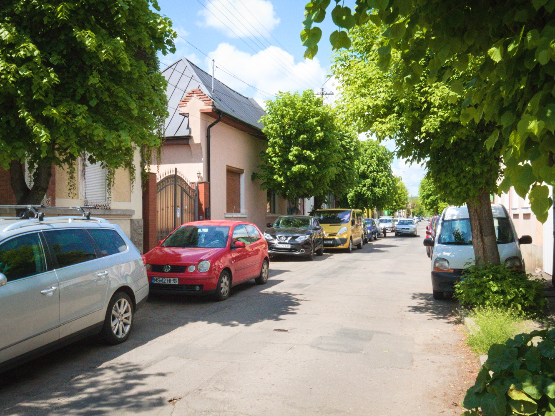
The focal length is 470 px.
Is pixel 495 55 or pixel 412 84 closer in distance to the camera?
pixel 495 55

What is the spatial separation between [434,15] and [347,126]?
6371 mm

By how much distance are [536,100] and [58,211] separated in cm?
1047

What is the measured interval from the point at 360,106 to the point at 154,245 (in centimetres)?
923

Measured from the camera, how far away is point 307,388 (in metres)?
4.81

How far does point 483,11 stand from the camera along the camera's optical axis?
302 centimetres

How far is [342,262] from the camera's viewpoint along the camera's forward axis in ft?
58.2

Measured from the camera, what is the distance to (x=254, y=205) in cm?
2384

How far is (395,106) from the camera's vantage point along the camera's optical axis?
811cm

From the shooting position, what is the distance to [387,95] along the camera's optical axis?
8.04 metres

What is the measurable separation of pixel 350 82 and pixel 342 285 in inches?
203

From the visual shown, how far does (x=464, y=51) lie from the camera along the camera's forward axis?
3.32 meters

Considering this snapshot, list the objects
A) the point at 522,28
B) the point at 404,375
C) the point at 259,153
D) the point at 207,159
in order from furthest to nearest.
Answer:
the point at 259,153 > the point at 207,159 > the point at 404,375 > the point at 522,28

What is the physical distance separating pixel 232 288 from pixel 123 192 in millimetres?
5077

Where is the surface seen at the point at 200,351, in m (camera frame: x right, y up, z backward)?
(-0.99, -1.85, -6.09)

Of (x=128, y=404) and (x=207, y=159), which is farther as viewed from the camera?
(x=207, y=159)

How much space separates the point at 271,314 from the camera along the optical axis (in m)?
8.48

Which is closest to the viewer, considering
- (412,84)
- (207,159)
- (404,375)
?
(412,84)

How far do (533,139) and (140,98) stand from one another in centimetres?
690

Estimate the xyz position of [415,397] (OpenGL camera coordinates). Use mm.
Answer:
(1339, -1849, -4620)

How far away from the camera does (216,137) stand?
19.6 meters

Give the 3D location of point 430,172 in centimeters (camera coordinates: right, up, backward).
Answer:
(265, 61, -819)
